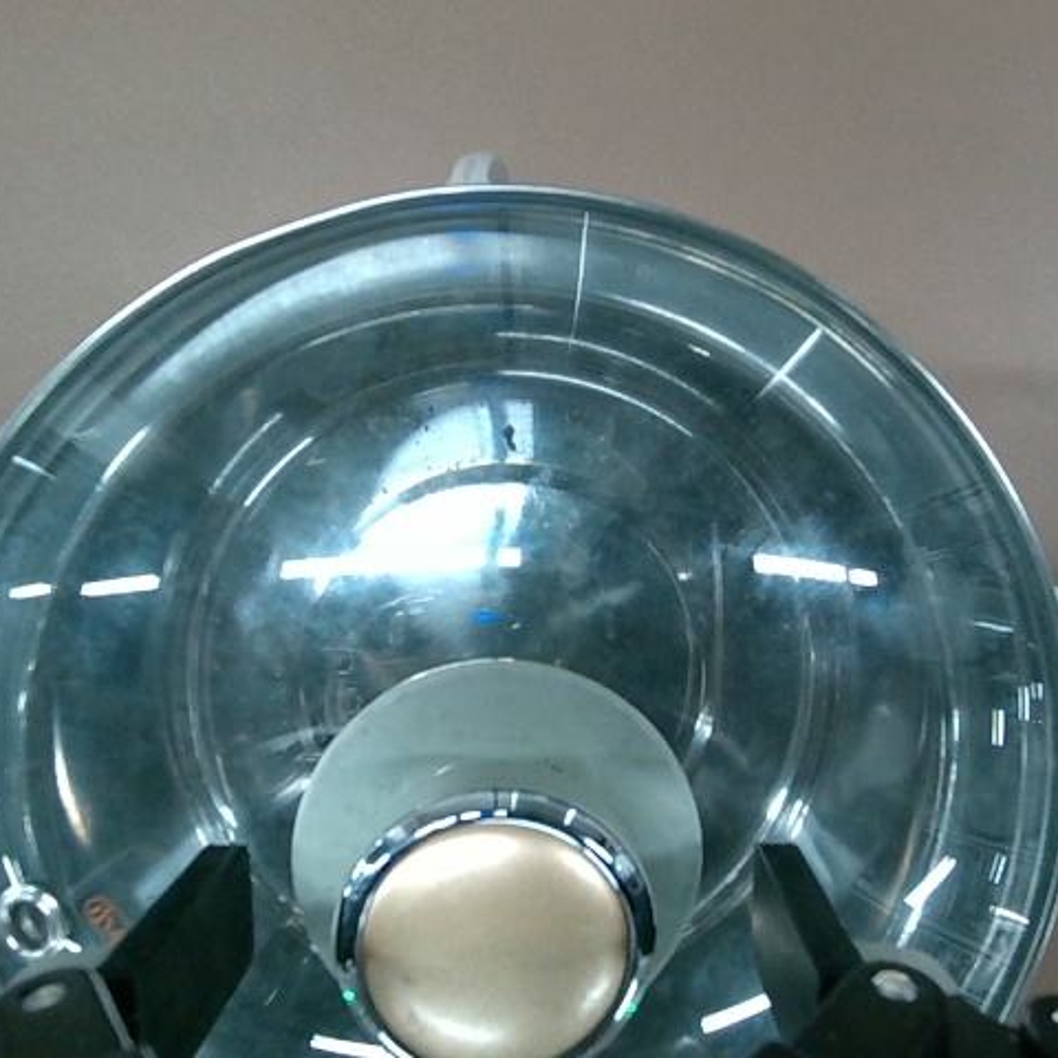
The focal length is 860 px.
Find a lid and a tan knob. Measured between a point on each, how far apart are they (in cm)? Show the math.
Lid: at (426, 430), depth: about 19.4 cm
Tan knob: at (494, 937), depth: about 12.0 cm
Gap in the image plane: about 8.3 cm
Depth gap = 19.4 - 12.0 = 7.4 cm
Distance = sqrt(gap in the image plane^2 + depth gap^2) = sqrt(8.3^2 + 7.4^2) = 11.1 cm
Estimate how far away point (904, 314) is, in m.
0.307
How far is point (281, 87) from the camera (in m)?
0.289
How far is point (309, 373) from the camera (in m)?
0.181
